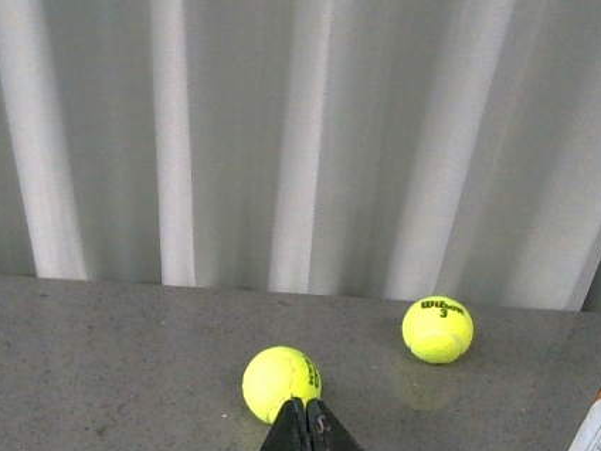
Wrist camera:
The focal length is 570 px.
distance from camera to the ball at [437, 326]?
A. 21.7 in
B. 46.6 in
A. 21.7 in
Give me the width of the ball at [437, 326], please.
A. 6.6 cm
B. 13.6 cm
A. 6.6 cm
